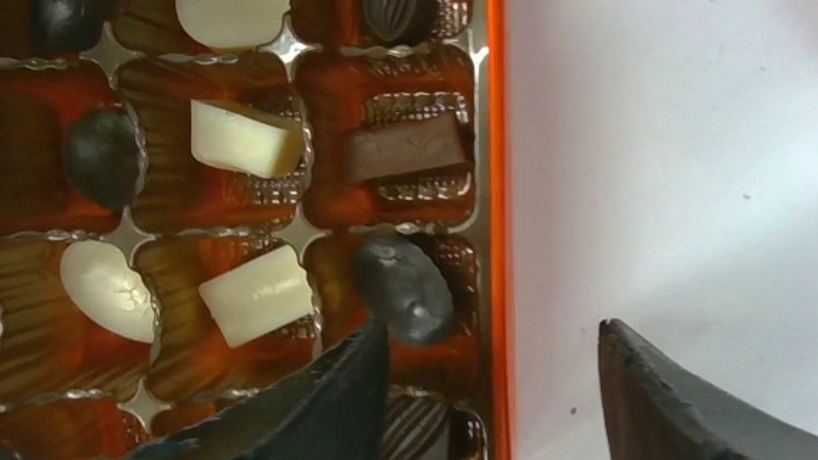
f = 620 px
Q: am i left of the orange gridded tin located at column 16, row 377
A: No
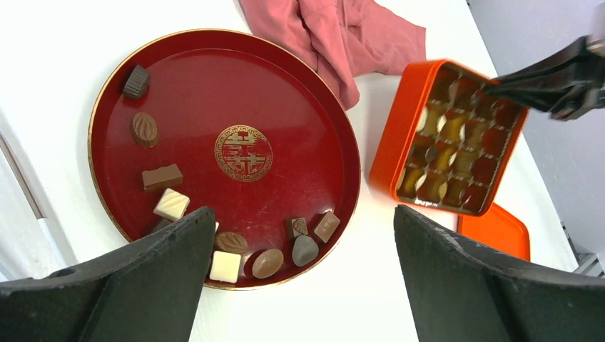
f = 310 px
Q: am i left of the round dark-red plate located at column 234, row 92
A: No
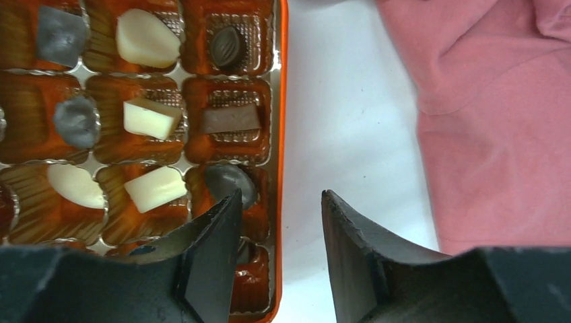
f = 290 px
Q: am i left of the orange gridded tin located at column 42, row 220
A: No
